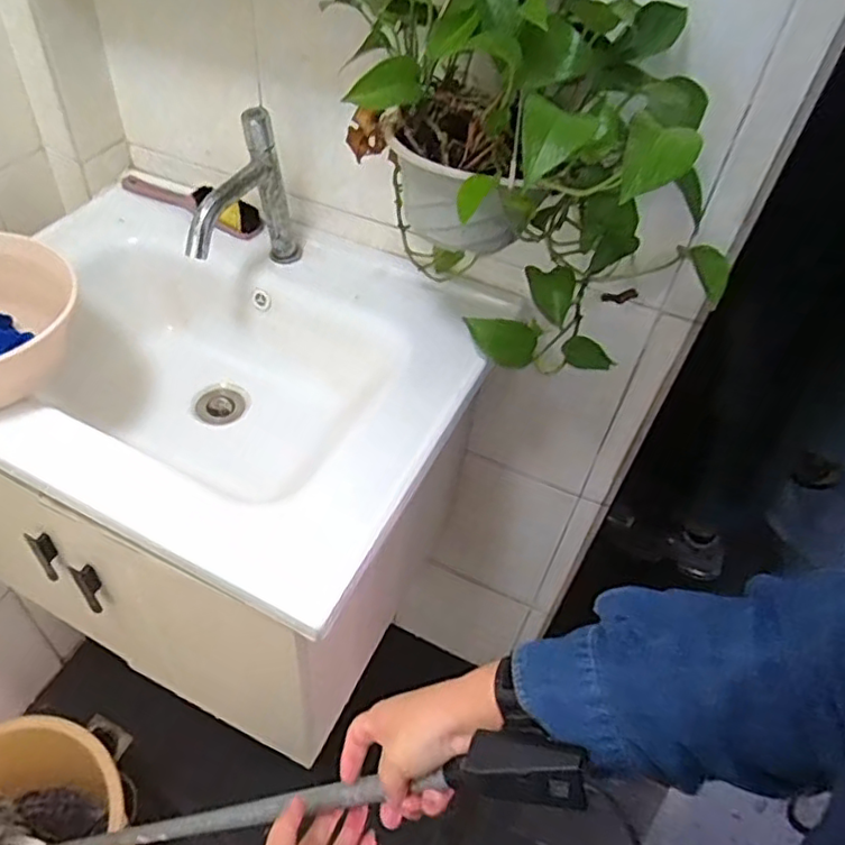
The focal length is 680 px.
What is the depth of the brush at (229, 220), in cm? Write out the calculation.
Opposite edges: (126, 173), (261, 230)
Physical span across the view ≈ 20.3 cm
Apparent span = sqrt((261 - 126)^2 + (230 - 173)^2) = 147 px
Distance = focal length * physical span / apparent span = 680 * 20.3 / 147 = 93.9 cm
